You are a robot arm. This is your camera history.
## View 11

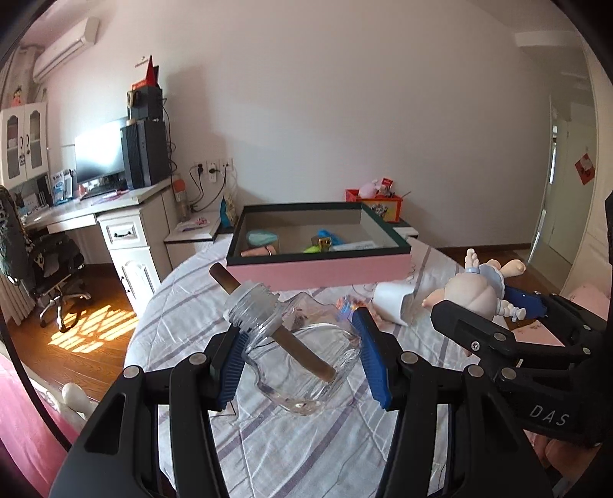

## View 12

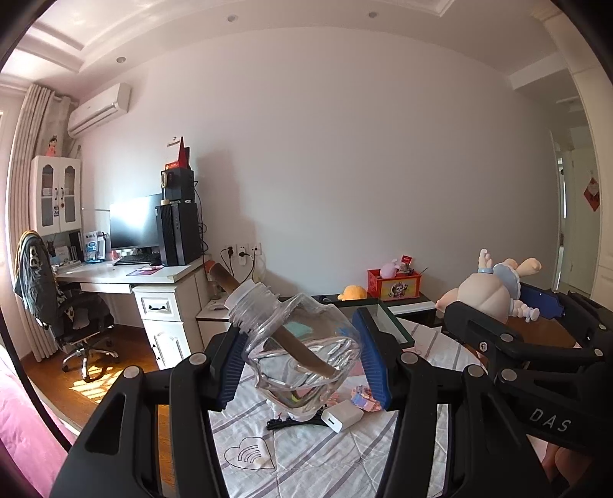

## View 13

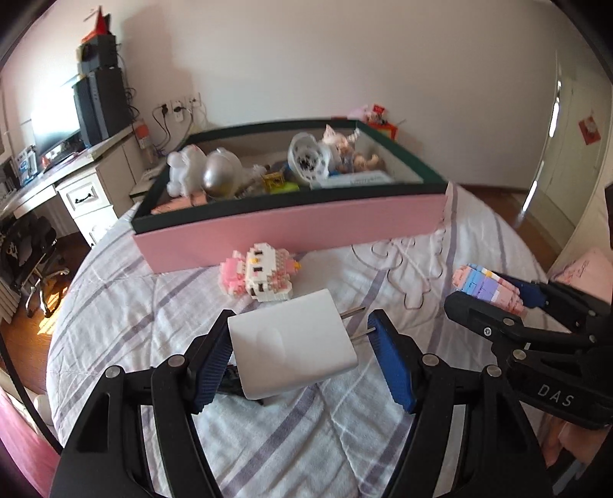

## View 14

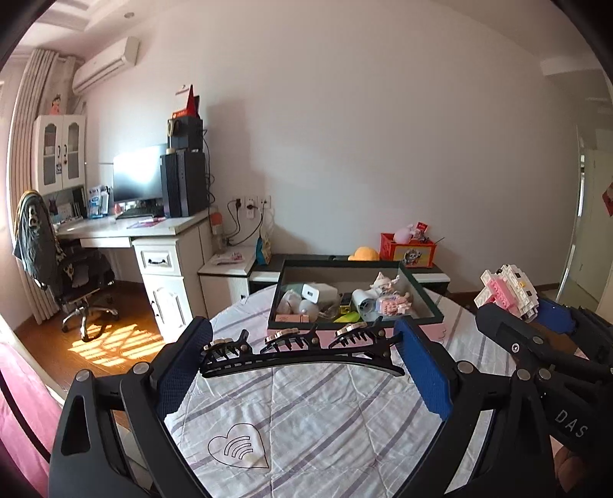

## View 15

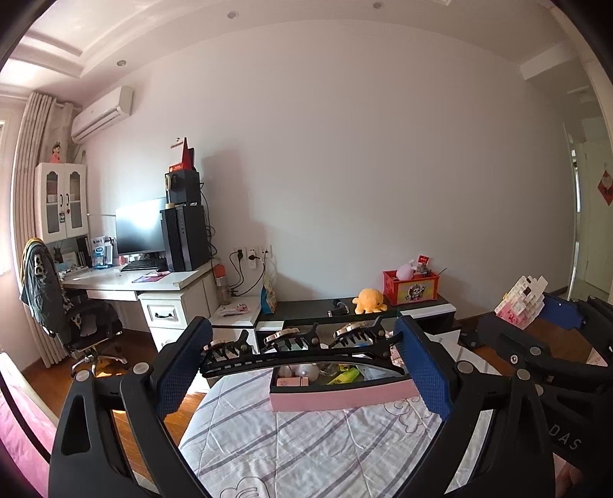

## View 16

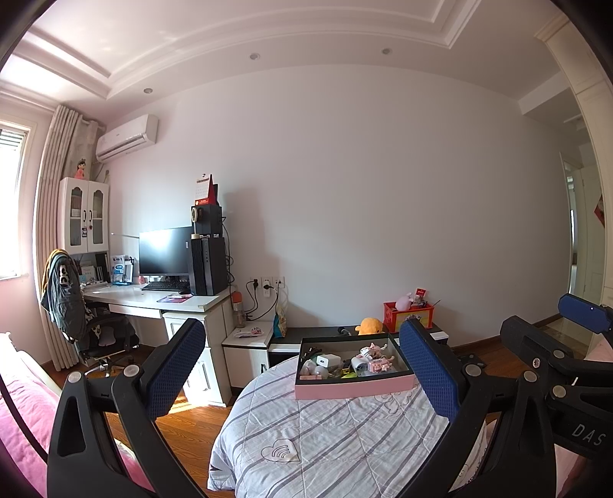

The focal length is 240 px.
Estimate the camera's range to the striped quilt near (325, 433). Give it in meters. 0.35 meters.
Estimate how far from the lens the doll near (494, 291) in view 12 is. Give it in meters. 0.10 meters.
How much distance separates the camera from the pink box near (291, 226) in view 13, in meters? 0.18 meters.
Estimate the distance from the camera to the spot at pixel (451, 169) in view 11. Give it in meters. 1.53 meters.
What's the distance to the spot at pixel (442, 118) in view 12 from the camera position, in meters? 1.45 meters.
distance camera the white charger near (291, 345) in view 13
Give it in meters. 0.09 meters.
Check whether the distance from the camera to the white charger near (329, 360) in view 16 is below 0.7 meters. Yep.
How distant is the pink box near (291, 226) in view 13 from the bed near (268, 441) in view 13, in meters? 0.15 meters.
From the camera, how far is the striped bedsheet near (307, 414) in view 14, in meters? 0.23 meters.
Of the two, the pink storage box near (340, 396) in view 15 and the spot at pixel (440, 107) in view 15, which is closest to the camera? The pink storage box near (340, 396) in view 15.
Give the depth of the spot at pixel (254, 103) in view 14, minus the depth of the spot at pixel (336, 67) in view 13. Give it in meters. 0.27 meters.
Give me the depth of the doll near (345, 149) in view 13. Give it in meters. 0.27 meters.
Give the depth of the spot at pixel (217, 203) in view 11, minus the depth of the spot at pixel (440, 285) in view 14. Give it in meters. 0.23 meters.
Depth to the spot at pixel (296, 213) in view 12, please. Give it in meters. 1.56 meters.
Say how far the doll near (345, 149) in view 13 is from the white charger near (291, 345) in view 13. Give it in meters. 0.25 meters.
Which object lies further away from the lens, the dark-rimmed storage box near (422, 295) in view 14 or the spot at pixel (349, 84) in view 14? The spot at pixel (349, 84) in view 14.
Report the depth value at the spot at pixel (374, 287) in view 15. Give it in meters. 1.53 meters.
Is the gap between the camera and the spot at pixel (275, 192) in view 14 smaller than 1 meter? Nope.
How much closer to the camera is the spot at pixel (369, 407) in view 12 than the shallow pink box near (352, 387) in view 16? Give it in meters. 0.17 meters.
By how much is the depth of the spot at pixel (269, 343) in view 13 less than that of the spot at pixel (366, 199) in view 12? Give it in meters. 1.46 meters.
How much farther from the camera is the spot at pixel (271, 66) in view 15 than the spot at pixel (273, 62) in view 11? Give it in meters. 0.20 meters.
